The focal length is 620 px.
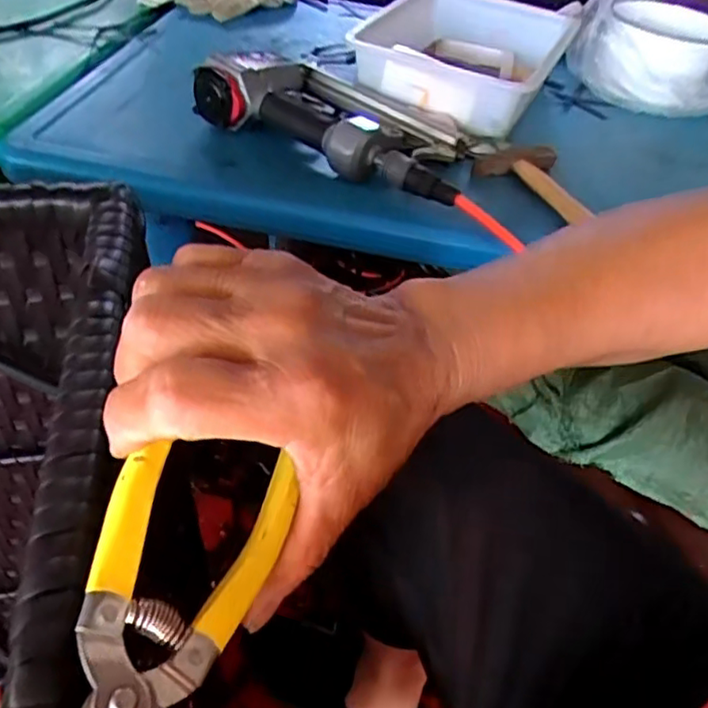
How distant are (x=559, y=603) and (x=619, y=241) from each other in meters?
0.225

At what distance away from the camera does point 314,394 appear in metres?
0.177

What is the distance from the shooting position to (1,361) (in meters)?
0.373

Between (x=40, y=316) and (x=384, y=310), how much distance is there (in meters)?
0.242

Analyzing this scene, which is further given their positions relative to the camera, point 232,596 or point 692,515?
point 692,515

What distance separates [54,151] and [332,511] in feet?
1.750

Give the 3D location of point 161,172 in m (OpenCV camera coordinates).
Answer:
(-0.179, -0.169, 0.580)

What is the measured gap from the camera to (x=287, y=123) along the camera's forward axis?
1.996 ft

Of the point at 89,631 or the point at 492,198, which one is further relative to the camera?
the point at 492,198

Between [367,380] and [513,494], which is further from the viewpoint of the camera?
[513,494]

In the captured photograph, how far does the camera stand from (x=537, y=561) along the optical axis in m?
0.393

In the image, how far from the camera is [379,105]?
0.683 m

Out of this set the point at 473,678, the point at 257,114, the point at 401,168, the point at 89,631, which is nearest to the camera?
the point at 89,631

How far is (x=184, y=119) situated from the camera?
0.642m

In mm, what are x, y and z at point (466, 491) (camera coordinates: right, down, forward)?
(77, 94, 426)

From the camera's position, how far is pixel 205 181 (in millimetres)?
576

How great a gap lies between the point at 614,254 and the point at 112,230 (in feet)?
0.741

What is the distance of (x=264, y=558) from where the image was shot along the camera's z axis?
0.187m

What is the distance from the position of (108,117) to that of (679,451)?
875 mm

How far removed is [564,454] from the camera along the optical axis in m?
0.986

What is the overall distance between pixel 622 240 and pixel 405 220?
30.0 cm

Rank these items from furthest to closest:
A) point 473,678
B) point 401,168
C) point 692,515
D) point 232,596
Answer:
point 692,515 → point 401,168 → point 473,678 → point 232,596

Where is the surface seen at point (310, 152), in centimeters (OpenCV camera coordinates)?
(-4.3, -19.7, 61.0)
